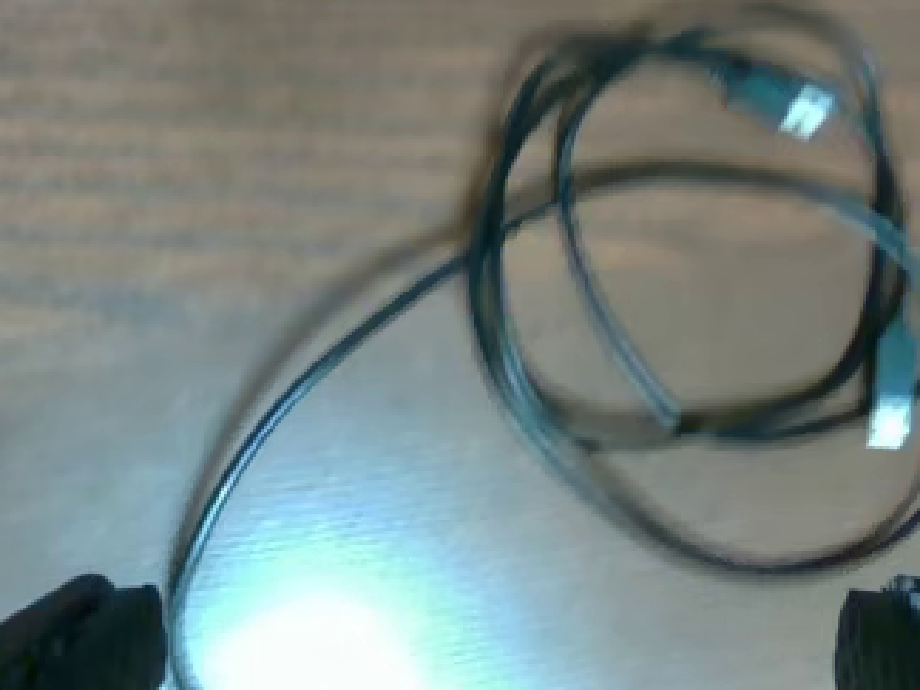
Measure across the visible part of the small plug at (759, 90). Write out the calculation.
True size ≈ 4.2 cm
Edges: (714, 72), (827, 117)
Apparent size = √((827 - 714)² + (117 - 72)²) = 122 px
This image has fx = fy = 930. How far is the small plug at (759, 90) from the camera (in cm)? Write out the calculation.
Depth = focal length · true size / apparent size = 930 · 4.2 / 122 = 32.0 cm
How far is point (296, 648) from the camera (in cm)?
28.4
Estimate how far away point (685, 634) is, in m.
0.318
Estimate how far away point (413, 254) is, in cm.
28.4
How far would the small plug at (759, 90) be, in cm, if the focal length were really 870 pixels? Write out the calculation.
Depth = focal length · true size / apparent size = 870 · 4.2 / 122 = 30.0 cm
